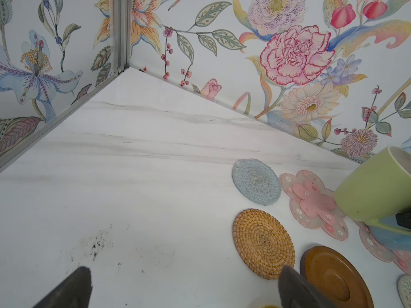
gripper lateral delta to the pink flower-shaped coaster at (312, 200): right by 27cm
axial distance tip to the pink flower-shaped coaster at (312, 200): 27cm
